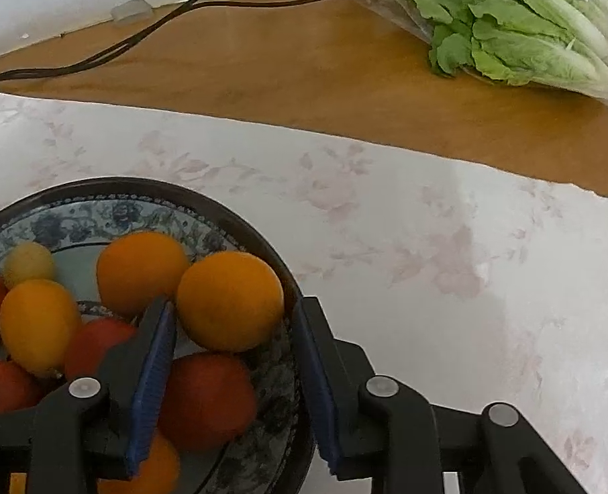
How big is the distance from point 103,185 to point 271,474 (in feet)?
0.455

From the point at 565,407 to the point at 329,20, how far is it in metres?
0.315

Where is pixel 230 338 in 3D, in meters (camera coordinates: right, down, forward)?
(-0.020, 0.026, 0.114)

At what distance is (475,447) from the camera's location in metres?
0.073

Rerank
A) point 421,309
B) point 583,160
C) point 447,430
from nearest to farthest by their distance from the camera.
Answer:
point 447,430, point 421,309, point 583,160

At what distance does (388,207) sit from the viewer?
7.52 inches

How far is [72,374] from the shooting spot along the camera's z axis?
0.110 metres

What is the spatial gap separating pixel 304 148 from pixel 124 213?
0.098 metres

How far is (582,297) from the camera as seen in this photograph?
0.532 ft

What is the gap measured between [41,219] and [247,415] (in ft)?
0.425

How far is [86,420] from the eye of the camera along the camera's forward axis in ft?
0.222

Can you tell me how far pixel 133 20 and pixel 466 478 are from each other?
396 mm

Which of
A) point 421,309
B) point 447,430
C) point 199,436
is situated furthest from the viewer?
point 421,309

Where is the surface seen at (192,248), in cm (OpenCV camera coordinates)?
(-4.5, 0.1, 16.3)

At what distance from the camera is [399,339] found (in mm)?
153

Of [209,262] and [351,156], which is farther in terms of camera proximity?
[351,156]

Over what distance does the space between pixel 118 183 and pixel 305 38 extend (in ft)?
0.646

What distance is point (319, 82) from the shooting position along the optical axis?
0.837 ft

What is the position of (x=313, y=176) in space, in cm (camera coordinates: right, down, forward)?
(0.5, -3.4, 20.1)

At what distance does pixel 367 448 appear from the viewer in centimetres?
7.3

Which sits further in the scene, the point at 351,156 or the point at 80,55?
the point at 80,55

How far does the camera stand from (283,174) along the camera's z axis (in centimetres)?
20.2

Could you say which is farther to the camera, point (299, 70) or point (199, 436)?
point (299, 70)
